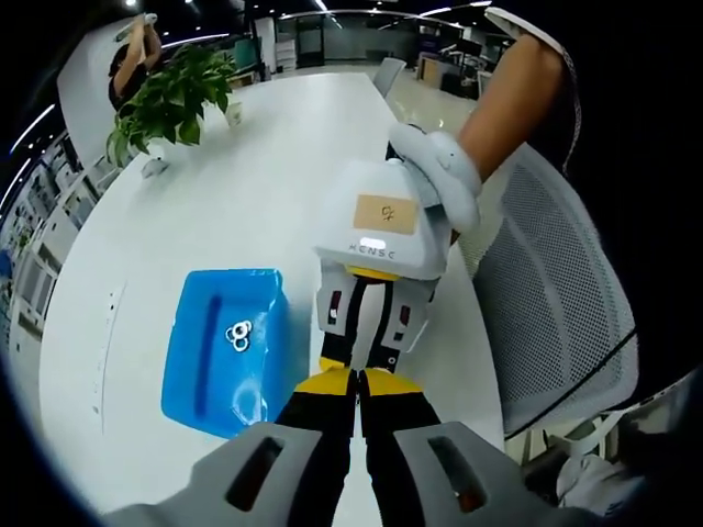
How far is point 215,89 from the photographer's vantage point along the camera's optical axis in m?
0.357

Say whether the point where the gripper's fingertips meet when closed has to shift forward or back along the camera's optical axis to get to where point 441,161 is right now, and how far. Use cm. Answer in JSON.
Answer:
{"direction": "back", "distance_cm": 2.9}

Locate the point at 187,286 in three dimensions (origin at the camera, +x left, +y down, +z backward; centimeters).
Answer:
(18.9, 2.4, -20.9)

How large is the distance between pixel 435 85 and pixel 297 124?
4903 mm

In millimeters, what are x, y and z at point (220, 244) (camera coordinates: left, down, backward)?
(207, -31, -309)

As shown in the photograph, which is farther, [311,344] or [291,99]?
[291,99]

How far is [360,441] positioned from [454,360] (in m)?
0.129

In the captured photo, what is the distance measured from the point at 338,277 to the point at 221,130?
78.9 cm

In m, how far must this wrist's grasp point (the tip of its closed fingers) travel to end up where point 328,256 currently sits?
0.065

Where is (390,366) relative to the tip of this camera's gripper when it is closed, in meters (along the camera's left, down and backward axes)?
(-0.023, 0.020, -0.050)

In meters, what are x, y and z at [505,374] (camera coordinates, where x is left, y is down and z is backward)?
(-0.196, 0.145, -0.232)

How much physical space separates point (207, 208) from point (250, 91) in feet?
3.858

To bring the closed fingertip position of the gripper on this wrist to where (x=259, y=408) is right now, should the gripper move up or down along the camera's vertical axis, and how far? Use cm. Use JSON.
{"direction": "down", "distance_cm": 8.7}

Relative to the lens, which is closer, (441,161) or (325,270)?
(441,161)

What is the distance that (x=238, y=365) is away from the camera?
21.1 centimetres

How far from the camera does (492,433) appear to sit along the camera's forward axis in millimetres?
166

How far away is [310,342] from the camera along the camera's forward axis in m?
0.234

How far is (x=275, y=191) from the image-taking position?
376mm

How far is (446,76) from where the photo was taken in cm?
337.0

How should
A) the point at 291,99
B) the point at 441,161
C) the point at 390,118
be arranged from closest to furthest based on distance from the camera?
the point at 441,161
the point at 390,118
the point at 291,99

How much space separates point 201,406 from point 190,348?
0.068 meters

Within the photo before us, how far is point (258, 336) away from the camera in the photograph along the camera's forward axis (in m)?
0.232

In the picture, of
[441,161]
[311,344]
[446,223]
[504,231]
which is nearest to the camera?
[441,161]

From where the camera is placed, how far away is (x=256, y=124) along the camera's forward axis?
0.591 metres

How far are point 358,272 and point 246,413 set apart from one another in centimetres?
19.9

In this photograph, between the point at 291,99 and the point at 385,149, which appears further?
the point at 291,99

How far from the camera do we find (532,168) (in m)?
0.236
